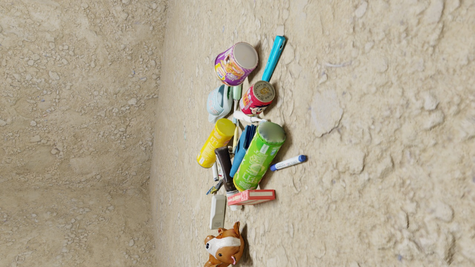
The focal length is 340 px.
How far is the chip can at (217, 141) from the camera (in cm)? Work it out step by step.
Edges: (230, 120), (203, 167)
Real size parallel to the image plane: about 18.7 cm
Apparent size = sqrt((230 - 203)^2 + (167 - 120)^2) = 54 px
Distance = focal length * real size / apparent size = 340 * 18.7 / 54 = 117.7 cm
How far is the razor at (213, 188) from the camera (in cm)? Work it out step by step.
Edges: (206, 194), (223, 180)
Real size parallel to the image plane: about 8.2 cm
Apparent size = sqrt((223 - 206)^2 + (194 - 180)^2) = 22 px
Distance = focal length * real size / apparent size = 340 * 8.2 / 22 = 126.7 cm
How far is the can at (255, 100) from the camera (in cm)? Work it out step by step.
Edges: (271, 84), (243, 112)
Real size parallel to the image plane: about 10.3 cm
Apparent size = sqrt((271 - 243)^2 + (112 - 84)^2) = 40 px
Distance = focal length * real size / apparent size = 340 * 10.3 / 40 = 87.6 cm
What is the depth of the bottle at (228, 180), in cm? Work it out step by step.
Edges: (220, 147), (236, 210)
Real size parallel to the image plane: about 19.8 cm
Apparent size = sqrt((236 - 220)^2 + (210 - 147)^2) = 65 px
Distance = focal length * real size / apparent size = 340 * 19.8 / 65 = 103.6 cm
